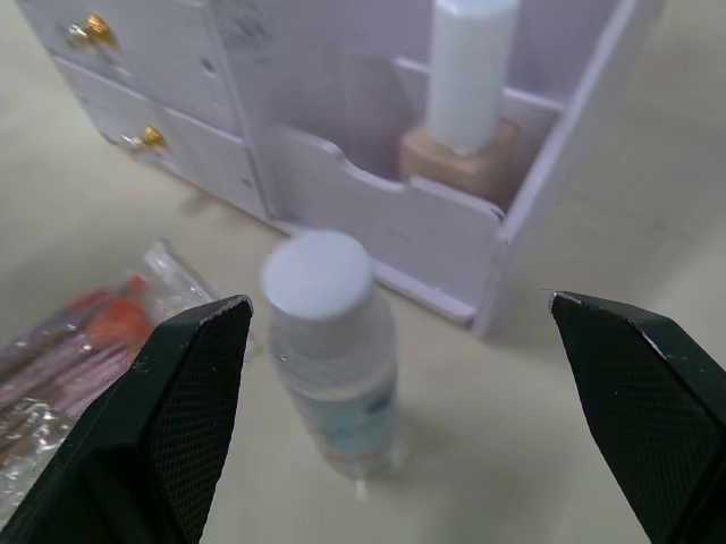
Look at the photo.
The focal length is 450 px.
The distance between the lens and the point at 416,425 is 173 mm.
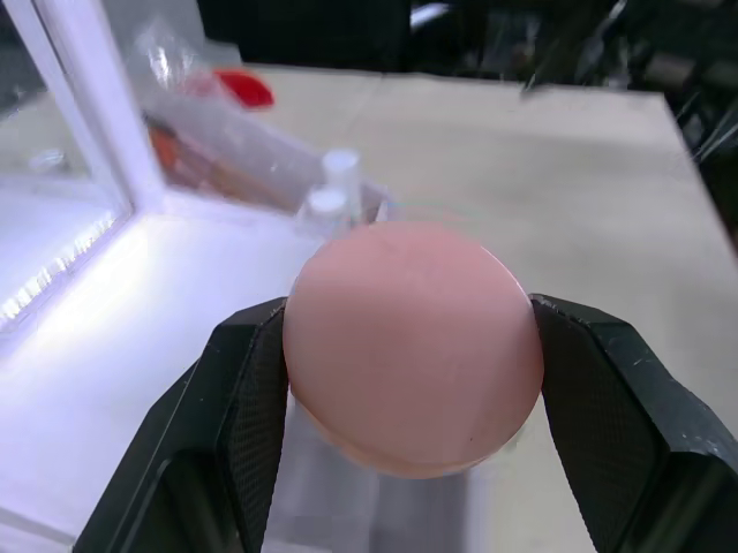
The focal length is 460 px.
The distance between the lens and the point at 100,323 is 205 mm.
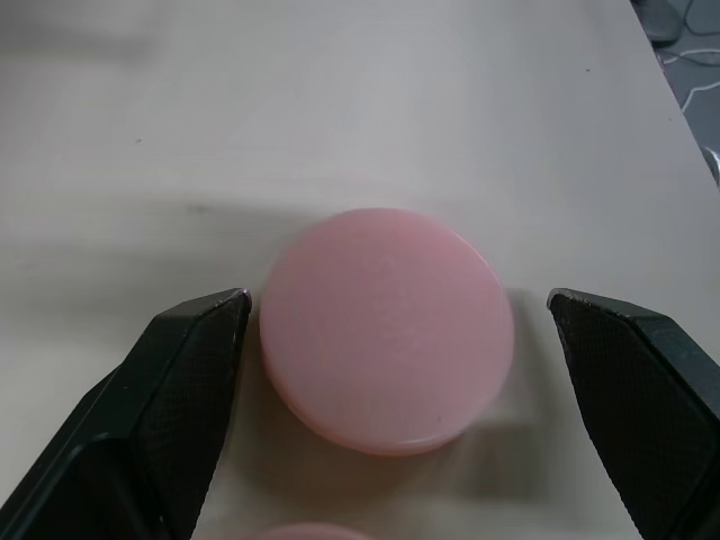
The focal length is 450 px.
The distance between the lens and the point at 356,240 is 98 mm.
